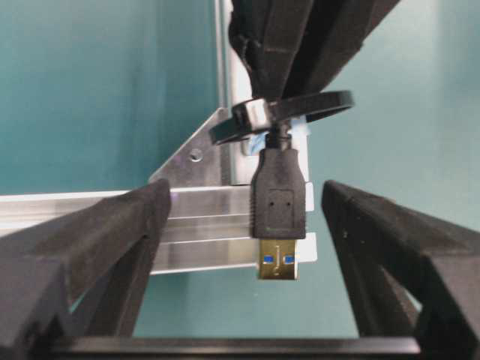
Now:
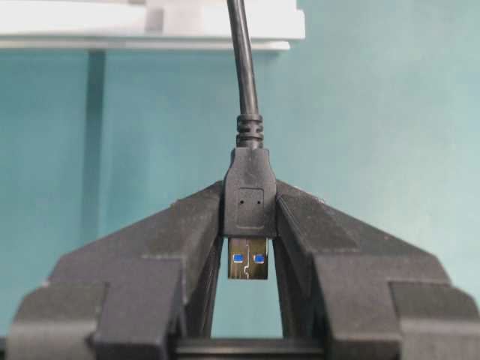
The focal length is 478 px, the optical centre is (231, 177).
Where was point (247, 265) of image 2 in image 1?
moved
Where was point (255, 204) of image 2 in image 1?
moved
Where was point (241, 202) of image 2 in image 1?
moved
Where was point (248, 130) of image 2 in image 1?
moved
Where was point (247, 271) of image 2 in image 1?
moved
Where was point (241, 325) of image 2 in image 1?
out of view
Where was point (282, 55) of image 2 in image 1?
hidden
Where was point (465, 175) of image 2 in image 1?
out of view
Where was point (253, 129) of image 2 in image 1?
moved
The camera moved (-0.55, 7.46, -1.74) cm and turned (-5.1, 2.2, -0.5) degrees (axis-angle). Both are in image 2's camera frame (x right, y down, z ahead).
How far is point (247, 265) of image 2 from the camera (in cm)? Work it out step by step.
Same point in image 1: it moved, so can't triangulate
Depth ≈ 12.5 cm
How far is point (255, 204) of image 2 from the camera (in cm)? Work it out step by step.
Same point in image 1: it moved, so can't triangulate
Depth ≈ 12.3 cm
